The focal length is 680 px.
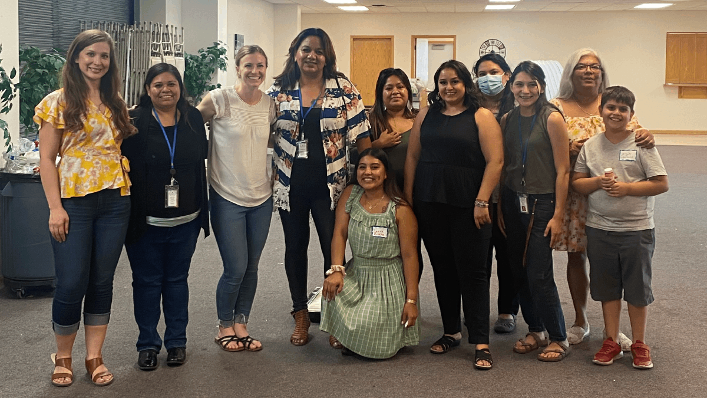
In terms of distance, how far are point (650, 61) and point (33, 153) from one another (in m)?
16.1

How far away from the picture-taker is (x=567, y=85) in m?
3.28

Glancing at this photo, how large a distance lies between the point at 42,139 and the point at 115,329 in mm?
1272

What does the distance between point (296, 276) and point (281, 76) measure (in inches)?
39.3

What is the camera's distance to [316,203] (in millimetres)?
3275

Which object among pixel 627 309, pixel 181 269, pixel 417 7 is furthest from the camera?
pixel 417 7

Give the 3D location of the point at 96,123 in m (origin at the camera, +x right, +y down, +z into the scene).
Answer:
(-1.03, -0.30, 2.73)

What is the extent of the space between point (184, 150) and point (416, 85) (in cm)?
396

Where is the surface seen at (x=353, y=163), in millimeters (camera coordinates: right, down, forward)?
(1, -178, 3414)

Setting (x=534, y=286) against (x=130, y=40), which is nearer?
(x=534, y=286)

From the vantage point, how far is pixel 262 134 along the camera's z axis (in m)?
3.17

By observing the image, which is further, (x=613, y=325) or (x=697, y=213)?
(x=697, y=213)

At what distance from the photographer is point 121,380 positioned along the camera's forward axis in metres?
2.88

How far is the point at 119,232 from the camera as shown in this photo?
2783mm

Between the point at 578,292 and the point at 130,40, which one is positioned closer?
the point at 578,292

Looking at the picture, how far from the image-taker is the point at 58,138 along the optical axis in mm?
2684

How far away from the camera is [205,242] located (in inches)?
232

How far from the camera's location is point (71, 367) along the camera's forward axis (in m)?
2.90

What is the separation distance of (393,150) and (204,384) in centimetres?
143

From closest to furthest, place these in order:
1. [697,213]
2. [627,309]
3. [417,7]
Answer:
[627,309]
[697,213]
[417,7]

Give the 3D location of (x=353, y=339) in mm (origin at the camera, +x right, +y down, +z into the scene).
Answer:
(1, 655, 3172)

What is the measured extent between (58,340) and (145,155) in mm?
860

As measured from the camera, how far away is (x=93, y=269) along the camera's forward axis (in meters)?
2.80
